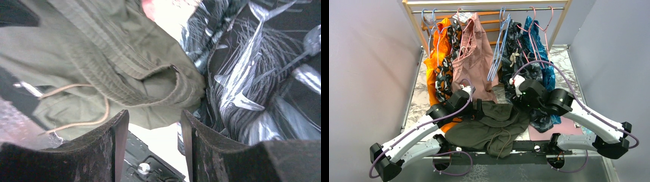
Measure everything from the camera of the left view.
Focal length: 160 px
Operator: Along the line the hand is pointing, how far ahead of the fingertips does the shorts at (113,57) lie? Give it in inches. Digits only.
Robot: 6.5
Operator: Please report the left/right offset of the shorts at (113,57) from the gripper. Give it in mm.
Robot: left by 84
